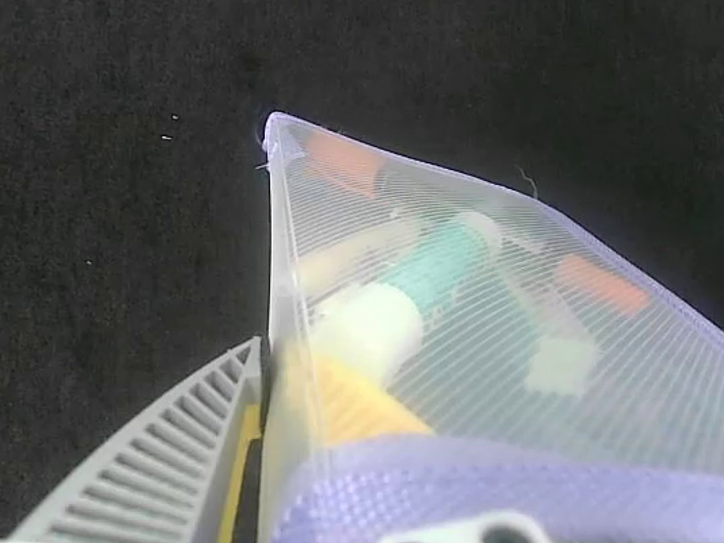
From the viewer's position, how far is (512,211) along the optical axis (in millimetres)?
271

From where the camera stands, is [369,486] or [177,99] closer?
[369,486]

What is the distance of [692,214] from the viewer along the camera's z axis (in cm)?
31.1

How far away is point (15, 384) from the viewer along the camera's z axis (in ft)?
0.893

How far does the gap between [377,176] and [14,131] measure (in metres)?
0.164

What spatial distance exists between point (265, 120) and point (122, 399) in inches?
5.65

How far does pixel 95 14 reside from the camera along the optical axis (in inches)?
10.91

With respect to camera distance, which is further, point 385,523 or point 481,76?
point 481,76

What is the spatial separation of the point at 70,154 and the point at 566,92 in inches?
9.43

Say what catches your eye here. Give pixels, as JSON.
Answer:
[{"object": "stationery", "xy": [438, 273]}]

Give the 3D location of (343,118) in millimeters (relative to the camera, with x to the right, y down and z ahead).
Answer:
(-9, -74, 291)

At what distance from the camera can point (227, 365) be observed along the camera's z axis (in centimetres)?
12.4

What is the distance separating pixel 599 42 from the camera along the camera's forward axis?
12.18 inches

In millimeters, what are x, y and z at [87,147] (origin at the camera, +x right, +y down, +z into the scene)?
(-125, -56, 276)

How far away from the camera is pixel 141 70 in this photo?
279 millimetres

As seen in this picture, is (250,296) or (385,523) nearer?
(385,523)

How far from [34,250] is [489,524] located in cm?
25.5

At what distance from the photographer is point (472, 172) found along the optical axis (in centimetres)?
30.0
